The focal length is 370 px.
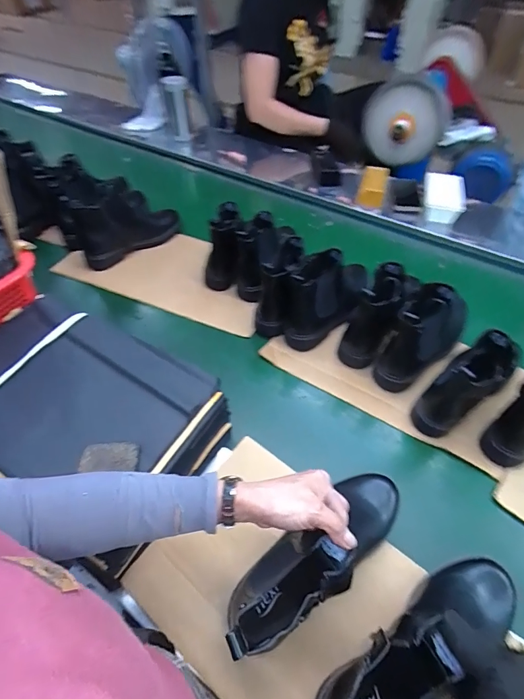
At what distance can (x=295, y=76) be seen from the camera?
1314 mm

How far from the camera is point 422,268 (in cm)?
95.8

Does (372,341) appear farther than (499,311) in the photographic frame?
No

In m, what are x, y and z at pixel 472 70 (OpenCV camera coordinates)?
(1.203, -1.591, 2.129)

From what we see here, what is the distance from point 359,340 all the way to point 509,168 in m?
1.22

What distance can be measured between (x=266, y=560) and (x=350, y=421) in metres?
0.31

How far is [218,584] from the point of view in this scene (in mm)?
460

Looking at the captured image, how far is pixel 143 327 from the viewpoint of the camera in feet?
2.64

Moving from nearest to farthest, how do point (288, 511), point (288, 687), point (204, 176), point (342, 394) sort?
1. point (288, 511)
2. point (288, 687)
3. point (342, 394)
4. point (204, 176)

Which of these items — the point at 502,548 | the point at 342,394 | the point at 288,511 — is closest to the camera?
the point at 288,511

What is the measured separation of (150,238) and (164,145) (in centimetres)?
67.5

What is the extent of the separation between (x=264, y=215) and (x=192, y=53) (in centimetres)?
205.2

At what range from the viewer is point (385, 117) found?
1215 millimetres

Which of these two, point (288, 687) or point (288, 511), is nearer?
point (288, 511)

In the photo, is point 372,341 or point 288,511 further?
point 372,341

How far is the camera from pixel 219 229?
0.76 metres

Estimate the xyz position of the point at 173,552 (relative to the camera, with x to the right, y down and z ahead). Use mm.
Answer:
(-115, 263, 483)

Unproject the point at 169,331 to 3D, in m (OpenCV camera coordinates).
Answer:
(-0.197, -0.037, 0.793)

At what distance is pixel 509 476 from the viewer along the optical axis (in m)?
0.57

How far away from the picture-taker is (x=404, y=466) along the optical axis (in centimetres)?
61.2

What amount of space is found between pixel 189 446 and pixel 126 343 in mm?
210

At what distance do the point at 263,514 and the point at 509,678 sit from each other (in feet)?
0.69

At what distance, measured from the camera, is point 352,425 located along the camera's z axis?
2.169 feet
